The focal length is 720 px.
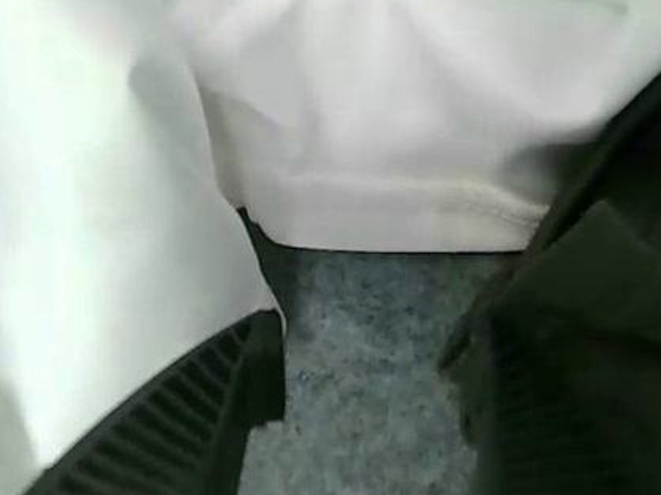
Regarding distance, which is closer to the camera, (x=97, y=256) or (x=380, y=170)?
(x=97, y=256)

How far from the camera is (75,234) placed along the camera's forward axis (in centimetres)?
11.1

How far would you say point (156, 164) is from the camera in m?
0.107

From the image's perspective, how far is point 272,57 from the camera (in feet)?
0.434

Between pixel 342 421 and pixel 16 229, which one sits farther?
pixel 342 421

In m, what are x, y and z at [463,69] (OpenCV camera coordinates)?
(0.024, -0.033, 0.130)

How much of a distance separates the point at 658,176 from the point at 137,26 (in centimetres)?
10.0

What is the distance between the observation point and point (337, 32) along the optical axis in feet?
0.436

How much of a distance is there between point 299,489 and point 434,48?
0.105 meters

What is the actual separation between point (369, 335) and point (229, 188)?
0.162ft

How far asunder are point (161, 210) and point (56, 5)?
33 millimetres

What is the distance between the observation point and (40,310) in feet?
0.385

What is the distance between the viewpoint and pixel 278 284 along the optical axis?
0.162 m

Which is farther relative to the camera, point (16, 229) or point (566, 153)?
point (566, 153)

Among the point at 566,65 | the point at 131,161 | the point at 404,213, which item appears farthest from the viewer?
the point at 404,213

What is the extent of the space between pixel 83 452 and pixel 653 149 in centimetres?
11.3

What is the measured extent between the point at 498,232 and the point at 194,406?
82 millimetres

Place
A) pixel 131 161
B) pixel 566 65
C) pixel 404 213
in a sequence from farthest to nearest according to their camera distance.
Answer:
1. pixel 404 213
2. pixel 566 65
3. pixel 131 161

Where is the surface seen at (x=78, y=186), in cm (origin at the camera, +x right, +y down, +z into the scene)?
(-3.8, -0.9, 10.7)

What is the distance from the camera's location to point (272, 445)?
0.169 m

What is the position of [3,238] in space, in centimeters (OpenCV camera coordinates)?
(-5.2, -0.1, 11.3)

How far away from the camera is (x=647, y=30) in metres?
0.126

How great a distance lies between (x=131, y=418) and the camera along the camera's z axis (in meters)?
0.102
